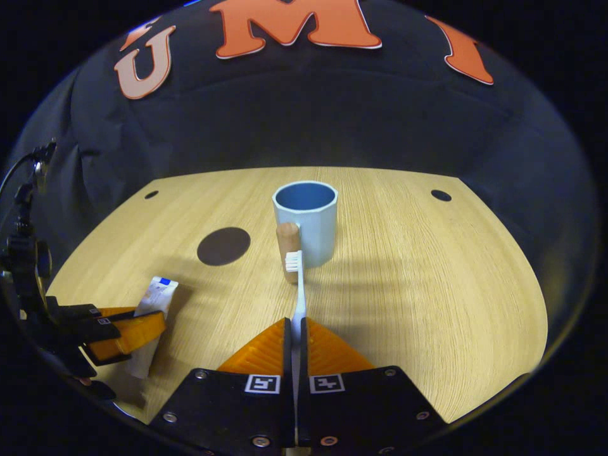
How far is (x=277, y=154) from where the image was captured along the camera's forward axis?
1.792 ft

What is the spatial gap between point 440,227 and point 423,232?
0.162ft

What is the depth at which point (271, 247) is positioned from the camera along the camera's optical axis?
0.318 metres

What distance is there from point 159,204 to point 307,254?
1.654 feet

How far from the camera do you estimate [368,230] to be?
33.5 centimetres

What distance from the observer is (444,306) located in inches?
7.92

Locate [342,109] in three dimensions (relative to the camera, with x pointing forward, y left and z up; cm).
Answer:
(40.7, -9.8, 32.4)

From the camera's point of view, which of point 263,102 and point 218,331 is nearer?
point 218,331

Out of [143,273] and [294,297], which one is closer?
[294,297]

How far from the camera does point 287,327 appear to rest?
0.414 feet

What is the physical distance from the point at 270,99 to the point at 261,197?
0.288 meters

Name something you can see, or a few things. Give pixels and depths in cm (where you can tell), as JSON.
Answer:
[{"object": "cup", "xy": [306, 221], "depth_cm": 22.3}, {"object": "coaster", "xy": [223, 246], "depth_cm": 32.8}, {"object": "black wall", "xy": [297, 114], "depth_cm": 43.5}, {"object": "toothpaste", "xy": [159, 296]}, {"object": "toothbrush", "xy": [298, 291]}]

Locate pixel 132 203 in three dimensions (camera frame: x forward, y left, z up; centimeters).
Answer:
(53.4, 61.5, 10.7)

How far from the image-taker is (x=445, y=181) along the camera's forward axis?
1.585 feet

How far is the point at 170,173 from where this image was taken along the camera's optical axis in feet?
2.075

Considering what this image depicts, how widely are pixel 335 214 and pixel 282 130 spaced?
0.372m

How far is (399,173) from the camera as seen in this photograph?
52.0cm

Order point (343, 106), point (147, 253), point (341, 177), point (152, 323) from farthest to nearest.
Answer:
point (341, 177) > point (343, 106) > point (147, 253) > point (152, 323)
